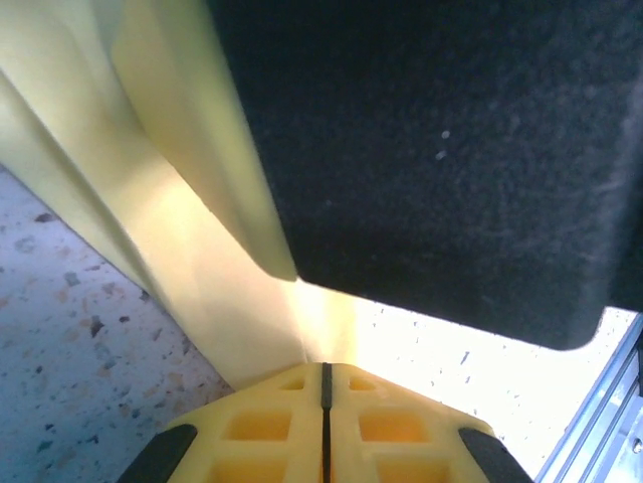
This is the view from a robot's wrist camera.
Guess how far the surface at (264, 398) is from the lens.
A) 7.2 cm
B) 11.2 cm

A) 7.2 cm

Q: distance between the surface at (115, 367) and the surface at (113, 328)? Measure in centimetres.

0.7 cm

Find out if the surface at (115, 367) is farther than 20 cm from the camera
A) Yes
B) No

B) No

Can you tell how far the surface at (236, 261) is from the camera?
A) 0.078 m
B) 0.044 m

A) 0.078 m

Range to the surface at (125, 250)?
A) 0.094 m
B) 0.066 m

B) 0.066 m

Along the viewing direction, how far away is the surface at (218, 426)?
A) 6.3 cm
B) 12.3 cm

A) 6.3 cm

